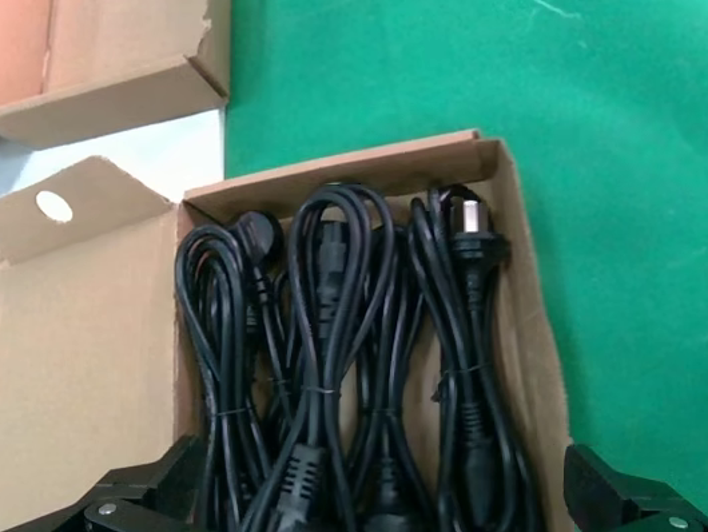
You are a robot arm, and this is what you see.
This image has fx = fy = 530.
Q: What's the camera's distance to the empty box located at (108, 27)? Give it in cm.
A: Approximately 40.9 cm.
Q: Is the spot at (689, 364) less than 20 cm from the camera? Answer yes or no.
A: No.
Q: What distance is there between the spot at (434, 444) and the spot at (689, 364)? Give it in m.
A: Approximately 0.130 m.
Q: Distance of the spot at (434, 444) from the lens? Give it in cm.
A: Approximately 27.5 cm.
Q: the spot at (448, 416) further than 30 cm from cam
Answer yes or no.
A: No.
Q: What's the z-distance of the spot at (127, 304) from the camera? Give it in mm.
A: Approximately 311 mm.
